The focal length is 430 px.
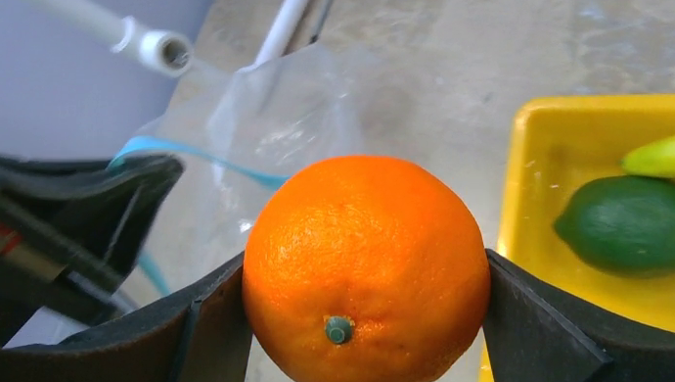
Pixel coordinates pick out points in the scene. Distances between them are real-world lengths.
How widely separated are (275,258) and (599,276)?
277mm

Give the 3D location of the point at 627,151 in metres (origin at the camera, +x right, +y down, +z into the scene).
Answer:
(0.205, -0.028, 0.281)

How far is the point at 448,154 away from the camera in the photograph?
38.1 cm

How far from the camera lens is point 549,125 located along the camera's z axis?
0.289 meters

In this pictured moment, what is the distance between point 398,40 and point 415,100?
7.5cm

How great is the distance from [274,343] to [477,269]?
5.5 centimetres

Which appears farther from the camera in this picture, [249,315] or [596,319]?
[249,315]

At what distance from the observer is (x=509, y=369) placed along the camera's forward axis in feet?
0.344

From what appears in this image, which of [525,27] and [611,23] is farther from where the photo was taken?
[525,27]

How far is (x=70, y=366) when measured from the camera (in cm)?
5.5

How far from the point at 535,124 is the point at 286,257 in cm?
24.6

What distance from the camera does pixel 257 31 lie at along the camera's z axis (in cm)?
57.9

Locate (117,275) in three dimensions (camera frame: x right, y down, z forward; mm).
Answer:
(-117, 45, 237)

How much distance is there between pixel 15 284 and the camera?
0.599 feet

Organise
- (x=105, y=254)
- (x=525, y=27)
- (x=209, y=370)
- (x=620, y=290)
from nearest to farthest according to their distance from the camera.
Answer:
(x=209, y=370), (x=105, y=254), (x=620, y=290), (x=525, y=27)

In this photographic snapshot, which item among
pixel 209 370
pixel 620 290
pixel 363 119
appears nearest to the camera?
pixel 209 370

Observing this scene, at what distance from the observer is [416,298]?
9.9 cm

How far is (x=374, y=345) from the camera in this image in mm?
100

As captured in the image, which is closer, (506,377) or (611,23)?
(506,377)

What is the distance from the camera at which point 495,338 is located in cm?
11.6

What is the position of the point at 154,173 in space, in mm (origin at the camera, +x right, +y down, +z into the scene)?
(-104, -10, 252)

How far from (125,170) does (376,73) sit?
0.286 meters

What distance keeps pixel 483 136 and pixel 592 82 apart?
0.095m
